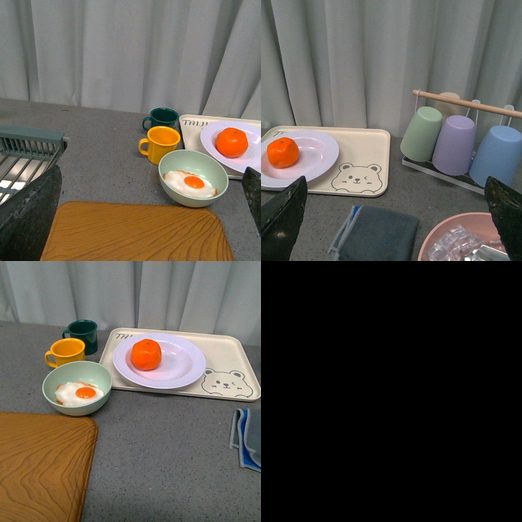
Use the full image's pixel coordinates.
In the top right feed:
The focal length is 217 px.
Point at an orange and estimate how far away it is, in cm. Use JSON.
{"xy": [282, 153], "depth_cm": 51.1}
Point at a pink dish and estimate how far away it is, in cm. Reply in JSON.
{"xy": [455, 242], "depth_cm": 29.2}
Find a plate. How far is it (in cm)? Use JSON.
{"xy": [316, 158], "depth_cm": 57.6}
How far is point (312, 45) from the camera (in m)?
0.578
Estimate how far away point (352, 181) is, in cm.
50.1
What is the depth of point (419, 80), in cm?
59.1
